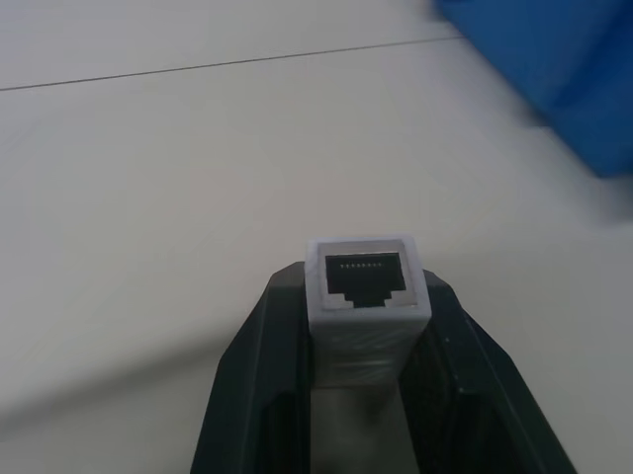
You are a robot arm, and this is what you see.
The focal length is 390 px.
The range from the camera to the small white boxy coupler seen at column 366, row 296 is 0.07 metres.
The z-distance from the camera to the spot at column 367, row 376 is 0.08 metres.
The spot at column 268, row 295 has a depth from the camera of 0.07 metres.
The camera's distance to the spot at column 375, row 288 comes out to 0.07 metres.
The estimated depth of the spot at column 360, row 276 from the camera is 0.07 metres.
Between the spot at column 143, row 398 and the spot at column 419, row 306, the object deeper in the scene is the spot at column 143, row 398.
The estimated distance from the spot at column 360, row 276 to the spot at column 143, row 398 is 0.06 metres.
